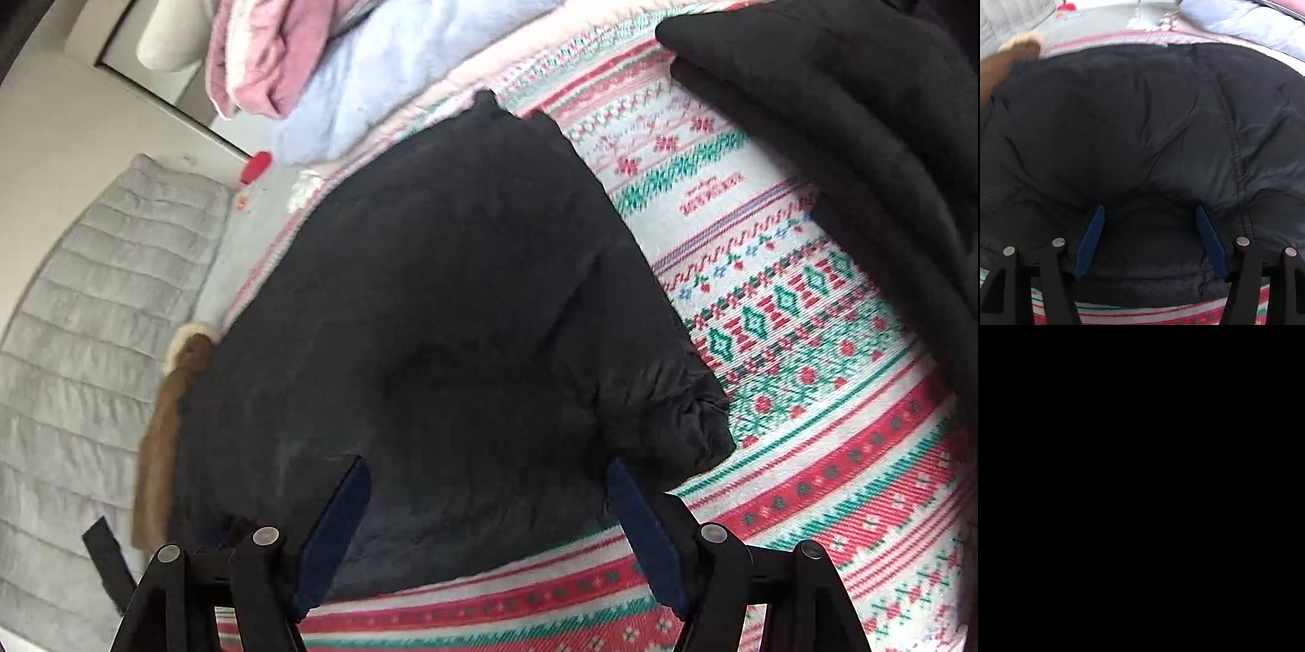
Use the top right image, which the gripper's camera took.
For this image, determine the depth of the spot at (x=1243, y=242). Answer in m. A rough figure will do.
0.07
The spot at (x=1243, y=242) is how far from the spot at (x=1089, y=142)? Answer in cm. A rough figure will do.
12
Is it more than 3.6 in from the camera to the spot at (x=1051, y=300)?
No.
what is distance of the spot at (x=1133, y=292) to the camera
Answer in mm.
91
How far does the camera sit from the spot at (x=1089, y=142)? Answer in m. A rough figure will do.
0.13
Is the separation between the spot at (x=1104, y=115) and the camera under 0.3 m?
Yes.
